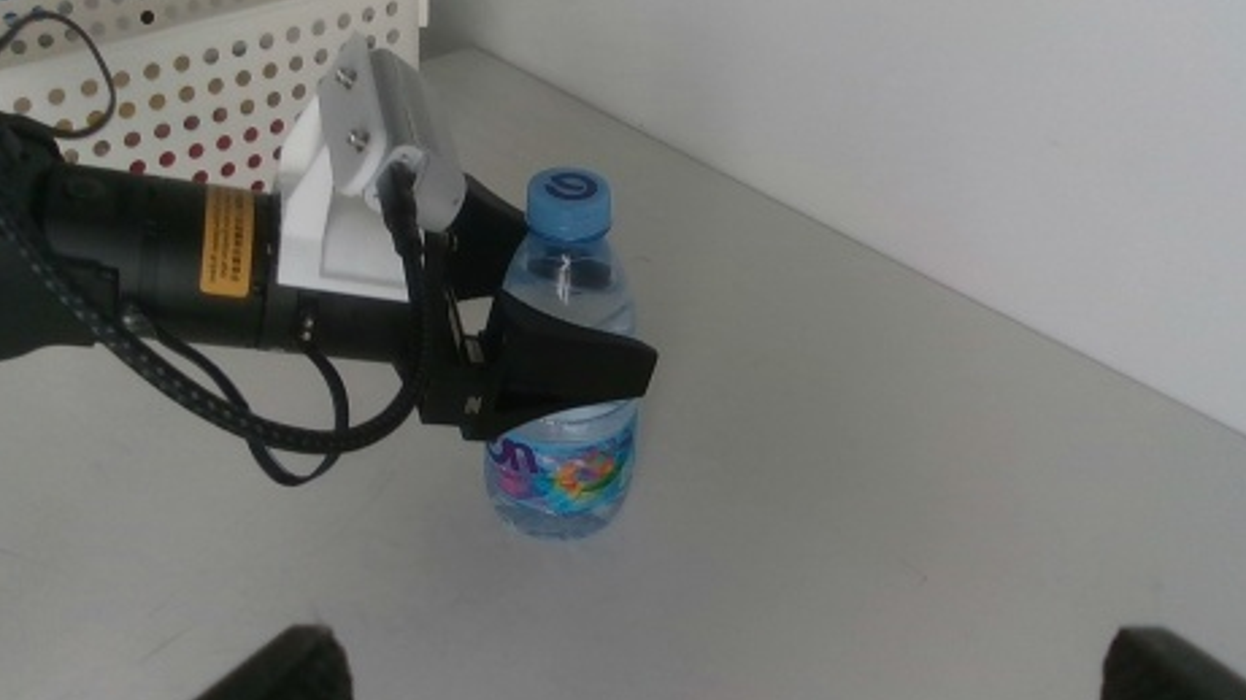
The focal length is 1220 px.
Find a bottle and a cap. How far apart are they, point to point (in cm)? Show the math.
Bottle: at (563, 458), depth ≈ 48.0 cm
Cap: at (568, 214), depth ≈ 42.9 cm
Gap across the image ≈ 8.9 cm
Depth gap = 48.0 - 42.9 = 5.1 cm
Total distance = √(gap across the image² + depth gap²) = √(8.9² + 5.1²) = 10.3 cm
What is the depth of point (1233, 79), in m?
0.549
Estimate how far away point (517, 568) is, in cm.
51.1
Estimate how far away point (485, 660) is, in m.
0.471
